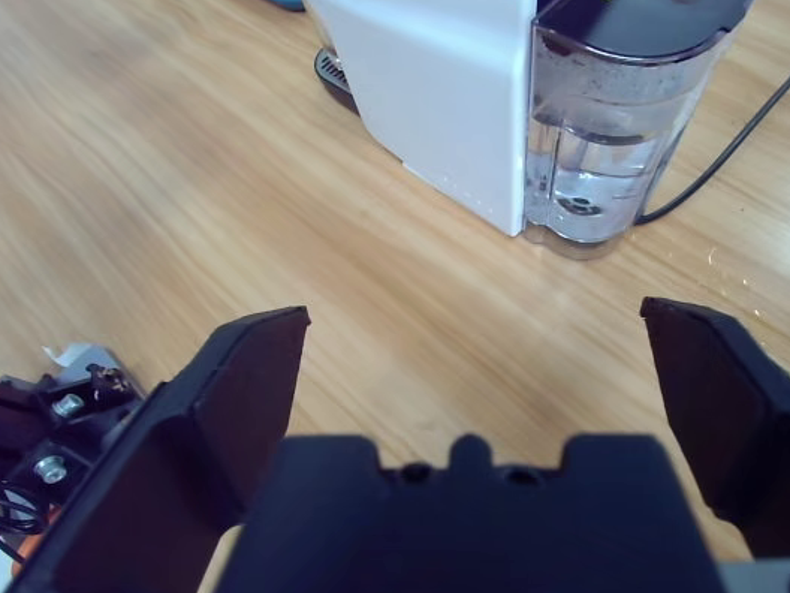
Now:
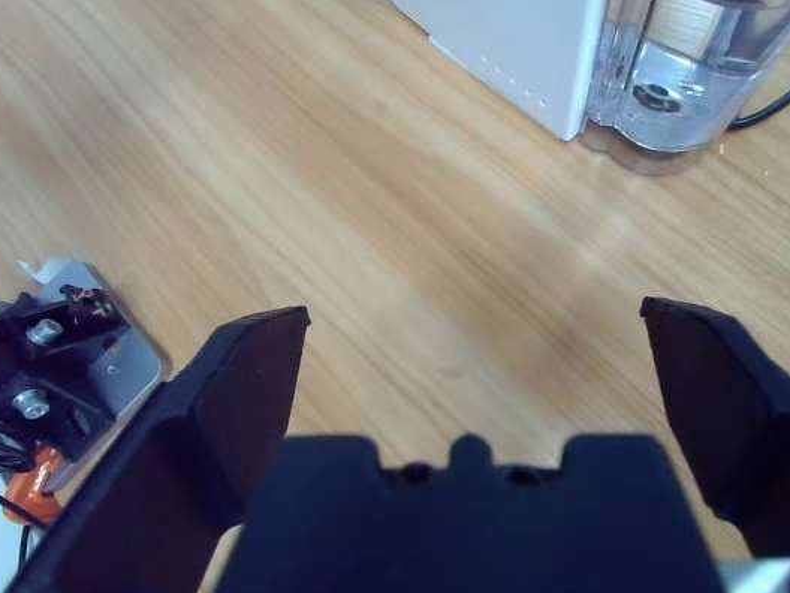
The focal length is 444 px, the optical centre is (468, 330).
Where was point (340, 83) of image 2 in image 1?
[331, 197]
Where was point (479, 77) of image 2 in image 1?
[443, 190]
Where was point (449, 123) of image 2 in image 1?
[420, 225]
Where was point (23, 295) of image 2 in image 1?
[45, 376]
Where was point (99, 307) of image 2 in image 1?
[118, 383]
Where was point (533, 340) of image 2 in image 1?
[495, 395]
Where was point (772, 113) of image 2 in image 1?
[670, 210]
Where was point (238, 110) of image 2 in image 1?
[246, 219]
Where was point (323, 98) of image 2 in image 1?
[318, 209]
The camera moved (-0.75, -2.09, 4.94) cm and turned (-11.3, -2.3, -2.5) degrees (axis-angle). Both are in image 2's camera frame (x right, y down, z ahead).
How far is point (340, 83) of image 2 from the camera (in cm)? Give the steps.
In image 1: (331, 197)
Lens distortion: small
Without the rotation = (331, 197) rotated by (11.3, 2.3, 2.5) degrees = (348, 90)
Parallax in x = 348 − 340 = 8 px, too small to triangulate
Depth by eye ≈ 30.5 cm
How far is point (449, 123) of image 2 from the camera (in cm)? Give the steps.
In image 1: (420, 225)
Lens distortion: small
Without the rotation = (420, 225) rotated by (11.3, 2.3, 2.5) degrees = (442, 125)
Parallax in x = 442 − 449 = -7 px, too small to triangulate
Depth by eye ≈ 29.0 cm
